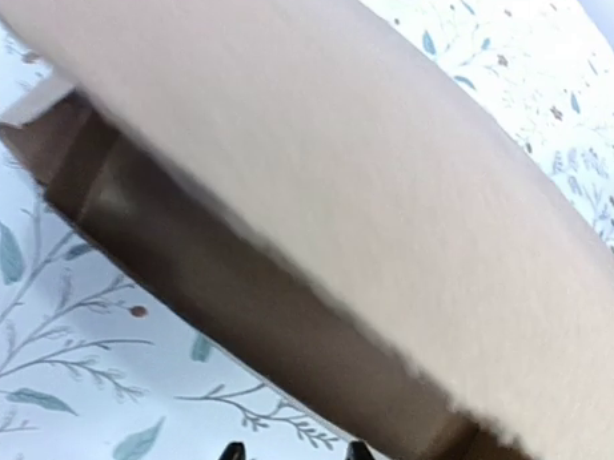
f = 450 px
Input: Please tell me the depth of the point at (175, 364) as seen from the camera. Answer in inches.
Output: 8.0 in
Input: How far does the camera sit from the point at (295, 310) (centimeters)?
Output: 23.3 cm
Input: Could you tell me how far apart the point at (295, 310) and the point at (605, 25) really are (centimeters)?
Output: 65.1 cm
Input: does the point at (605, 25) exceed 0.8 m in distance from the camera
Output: No
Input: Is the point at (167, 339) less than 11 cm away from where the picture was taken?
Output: No
